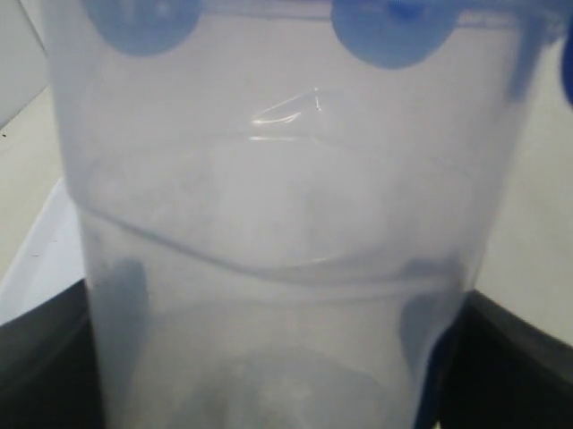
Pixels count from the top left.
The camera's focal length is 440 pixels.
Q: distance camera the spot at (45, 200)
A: About 37.8 cm
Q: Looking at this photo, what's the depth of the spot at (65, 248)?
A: About 31.3 cm
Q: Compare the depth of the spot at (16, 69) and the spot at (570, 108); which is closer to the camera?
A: The spot at (570, 108)
